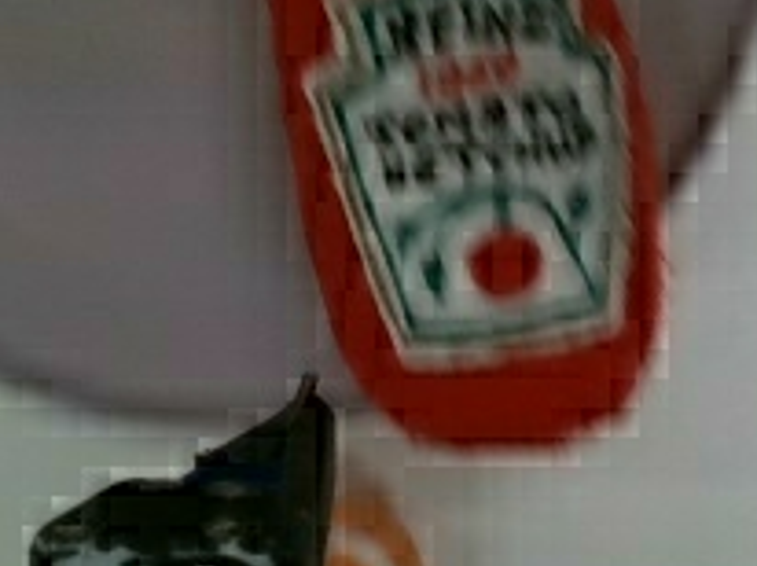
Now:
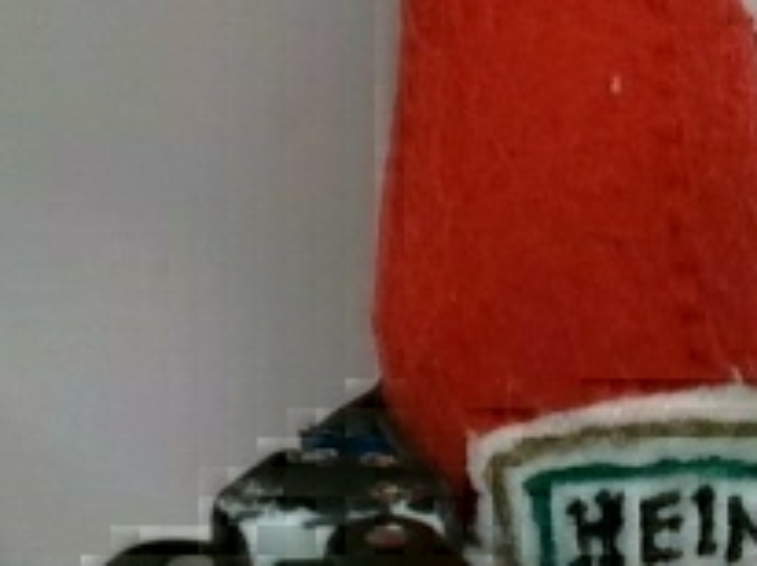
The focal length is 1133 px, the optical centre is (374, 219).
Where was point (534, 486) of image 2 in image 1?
moved
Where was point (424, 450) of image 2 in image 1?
on the gripper
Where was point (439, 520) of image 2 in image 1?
on the gripper
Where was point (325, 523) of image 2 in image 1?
on the gripper
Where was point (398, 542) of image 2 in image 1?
on the gripper
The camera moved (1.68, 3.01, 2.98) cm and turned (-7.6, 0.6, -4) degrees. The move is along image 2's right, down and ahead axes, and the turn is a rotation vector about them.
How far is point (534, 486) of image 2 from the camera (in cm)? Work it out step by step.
Match in image 1: it moved, so can't triangulate
Estimated depth ≈ 12.7 cm
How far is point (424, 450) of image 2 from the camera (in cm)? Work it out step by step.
Match in image 1: it moves with the camera, so can't triangulate
Estimated depth ≈ 13.5 cm
